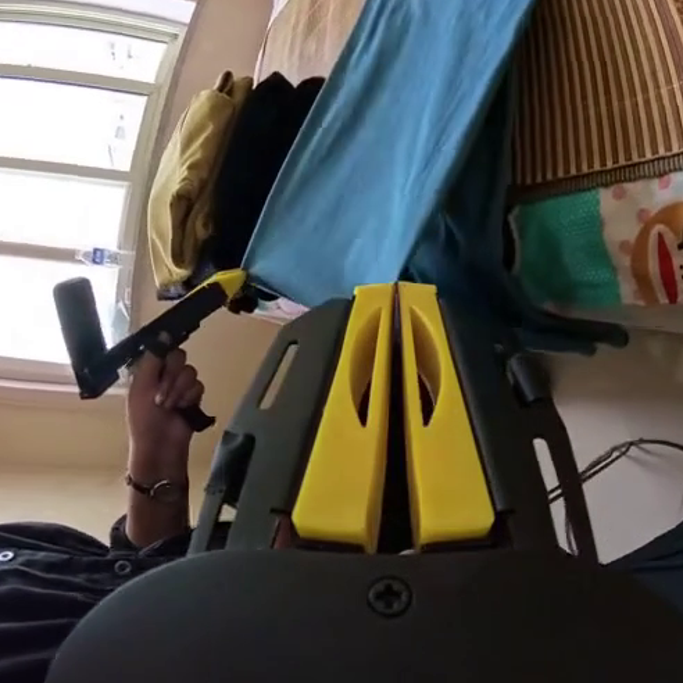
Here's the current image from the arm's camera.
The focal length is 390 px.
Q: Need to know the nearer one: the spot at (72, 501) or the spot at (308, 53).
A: spot at (308, 53)
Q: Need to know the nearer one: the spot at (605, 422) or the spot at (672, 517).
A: spot at (672, 517)
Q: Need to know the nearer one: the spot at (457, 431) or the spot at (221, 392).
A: spot at (457, 431)
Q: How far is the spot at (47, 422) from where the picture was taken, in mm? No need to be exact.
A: 1428
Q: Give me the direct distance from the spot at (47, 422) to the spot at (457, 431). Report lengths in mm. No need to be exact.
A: 1899
